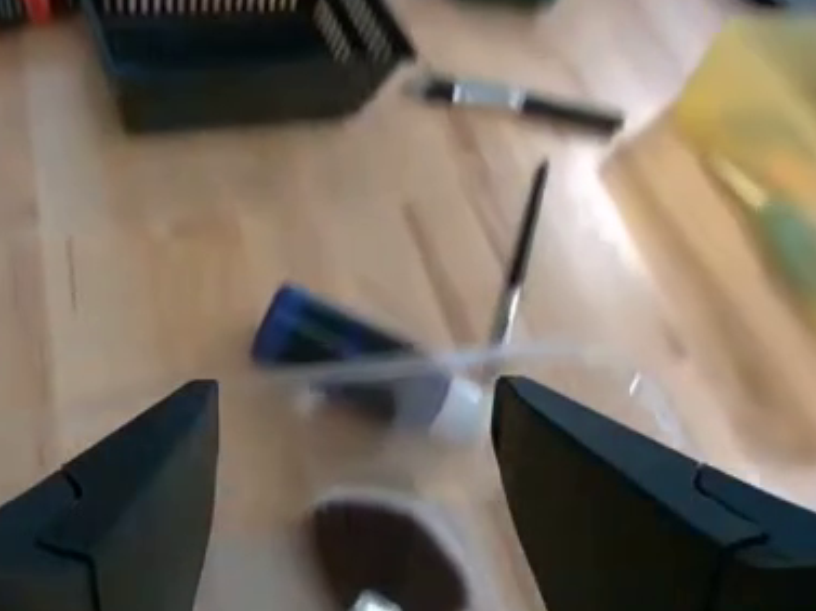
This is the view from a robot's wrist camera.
Distance and direction, both horizontal and vertical, from the gripper's aim to the brush at (388,553)?
(a) 0.7 in right; 4.7 in down (b) 0.7 in right; 4.7 in up
(a) 0.7 in right; 4.7 in down
Work out how far the brush at (388,553) is from the camera's viewpoint.
(a) 10.0 in (b) 31.0 in (c) 17.6 in (d) 54.4 in
(a) 10.0 in
